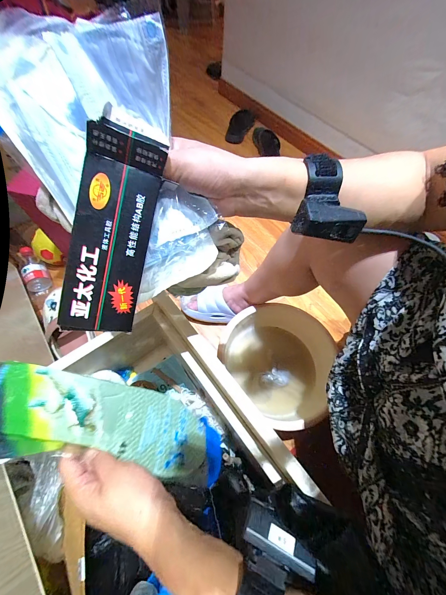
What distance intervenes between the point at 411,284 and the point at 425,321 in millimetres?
53

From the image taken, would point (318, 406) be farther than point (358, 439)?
Yes

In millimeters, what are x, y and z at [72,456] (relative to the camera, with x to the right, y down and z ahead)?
(-158, 166, 258)

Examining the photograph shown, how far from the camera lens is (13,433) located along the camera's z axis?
0.230 meters

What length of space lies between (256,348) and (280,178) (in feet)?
1.817

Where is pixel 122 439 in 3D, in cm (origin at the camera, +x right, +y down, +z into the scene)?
(-11.6, 16.4, 28.5)

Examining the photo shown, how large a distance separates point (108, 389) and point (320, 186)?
12.96 inches

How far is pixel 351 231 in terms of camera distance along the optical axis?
0.250 m

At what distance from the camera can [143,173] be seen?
21.6 centimetres

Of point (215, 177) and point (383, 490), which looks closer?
point (215, 177)

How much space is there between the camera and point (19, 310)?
63.8cm

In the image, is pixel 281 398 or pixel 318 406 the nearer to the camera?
pixel 318 406

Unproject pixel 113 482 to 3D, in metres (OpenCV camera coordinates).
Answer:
(-0.102, 0.173, 0.230)

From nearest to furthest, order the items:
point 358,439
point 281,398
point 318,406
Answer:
1. point 358,439
2. point 318,406
3. point 281,398

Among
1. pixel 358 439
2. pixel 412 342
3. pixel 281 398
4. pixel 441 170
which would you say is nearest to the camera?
pixel 441 170

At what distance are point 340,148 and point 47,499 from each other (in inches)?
57.75

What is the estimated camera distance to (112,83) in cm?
21.0

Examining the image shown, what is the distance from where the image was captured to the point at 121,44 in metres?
0.192

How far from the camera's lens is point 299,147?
1.231 m

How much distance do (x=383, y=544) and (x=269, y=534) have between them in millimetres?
153

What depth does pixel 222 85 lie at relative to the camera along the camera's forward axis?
145.7 centimetres

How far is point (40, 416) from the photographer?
9.73 inches

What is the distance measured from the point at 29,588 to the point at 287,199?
43.2 centimetres
